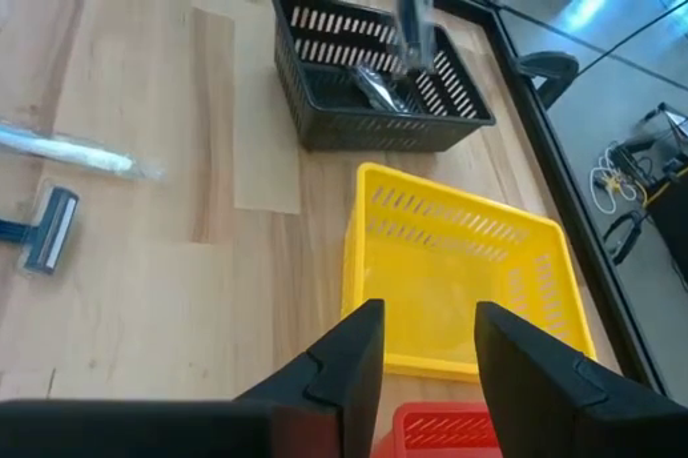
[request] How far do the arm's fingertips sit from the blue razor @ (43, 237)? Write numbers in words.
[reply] nineteen centimetres
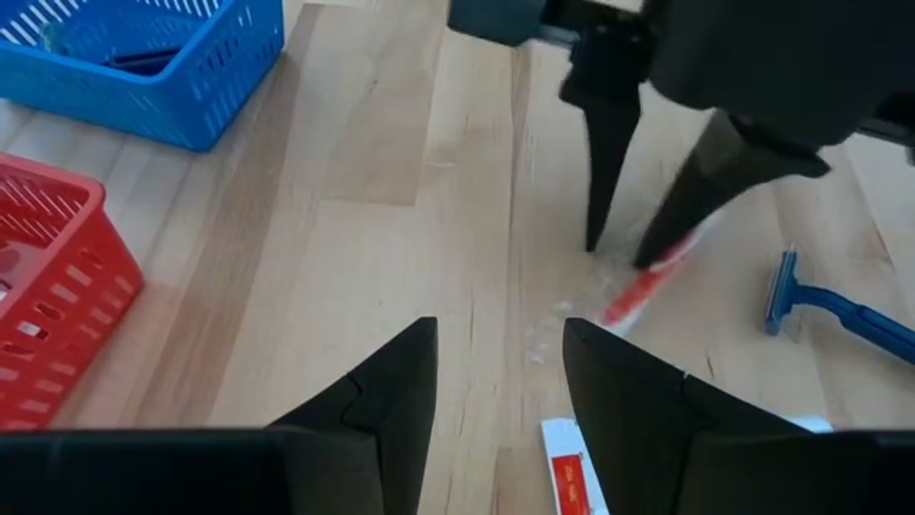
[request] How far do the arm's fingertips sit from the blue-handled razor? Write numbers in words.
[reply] eighteen centimetres
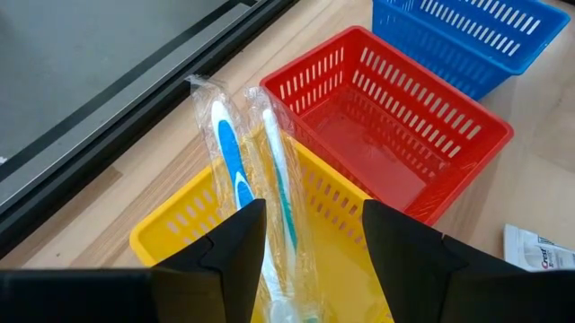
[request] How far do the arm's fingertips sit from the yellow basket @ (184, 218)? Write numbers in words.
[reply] eleven centimetres
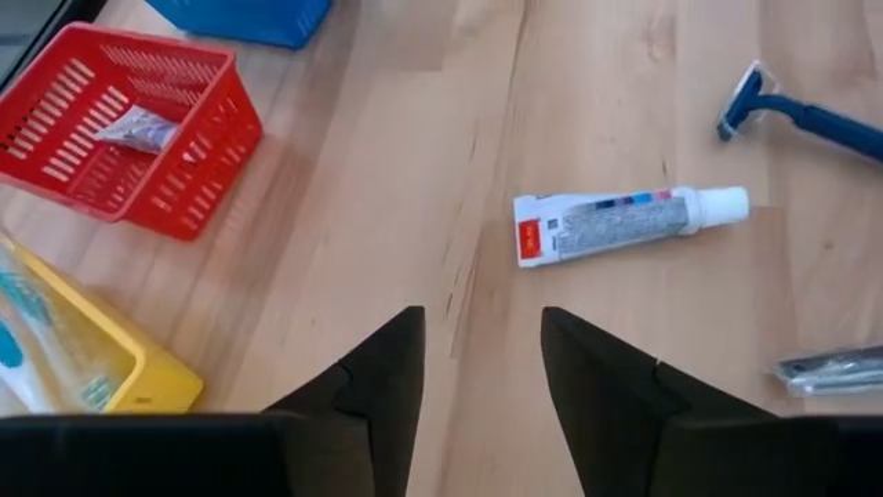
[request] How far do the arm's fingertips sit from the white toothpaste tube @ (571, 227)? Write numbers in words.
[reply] twelve centimetres
